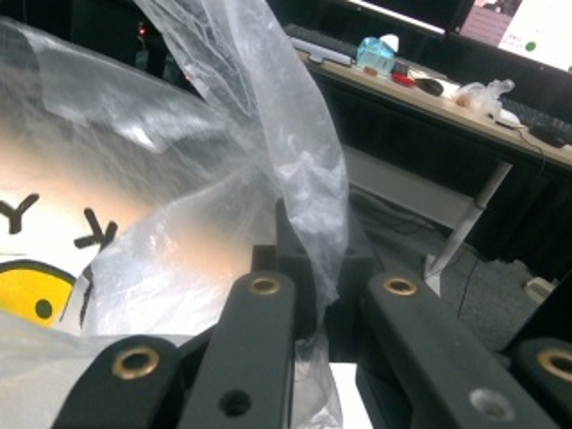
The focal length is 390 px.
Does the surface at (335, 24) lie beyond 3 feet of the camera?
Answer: Yes
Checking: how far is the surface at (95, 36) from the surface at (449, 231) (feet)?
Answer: 5.5
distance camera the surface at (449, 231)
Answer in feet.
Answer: 6.1
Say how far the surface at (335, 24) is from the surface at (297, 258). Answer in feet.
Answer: 5.4
